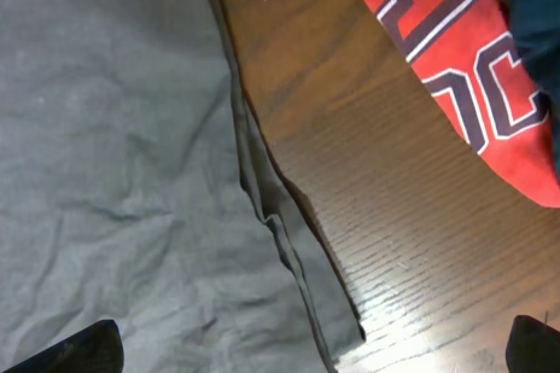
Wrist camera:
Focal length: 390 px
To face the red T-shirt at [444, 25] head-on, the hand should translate 6 centimeters to the right and 7 centimeters up.
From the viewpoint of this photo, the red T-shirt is 18 centimeters away.
